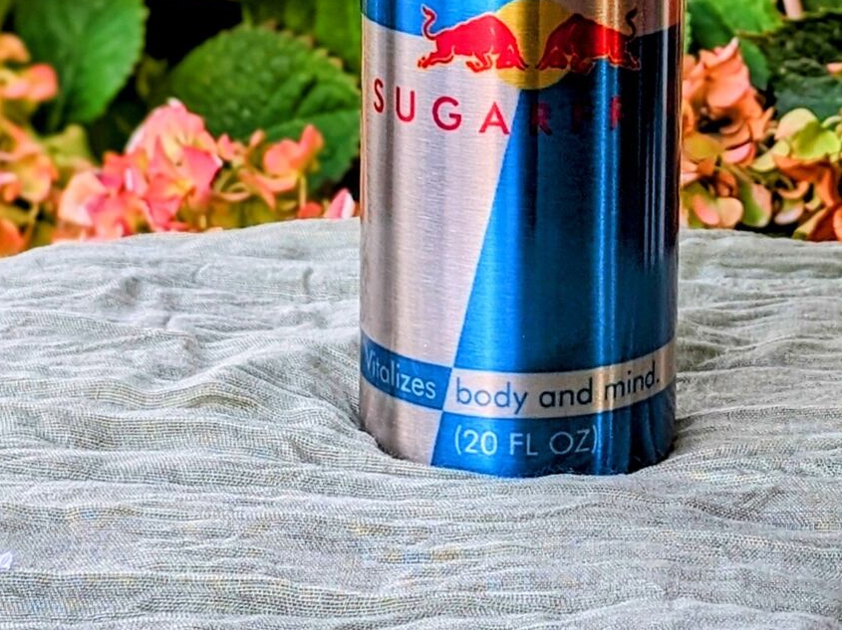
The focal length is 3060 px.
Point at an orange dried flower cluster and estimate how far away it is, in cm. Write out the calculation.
Position in the image: (192, 182)
Edges: (63, 194), (346, 192)
Span in pixels = √((346 − 63)² + (194 − 192)²) = 283 px
Actual span ≈ 8.2 cm
Depth = focal length × actual span ÷ span in pixels = 3060 × 8.2 ÷ 283 = 88.7 cm
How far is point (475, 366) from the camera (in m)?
0.685
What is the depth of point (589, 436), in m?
0.692
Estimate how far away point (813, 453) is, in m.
0.705
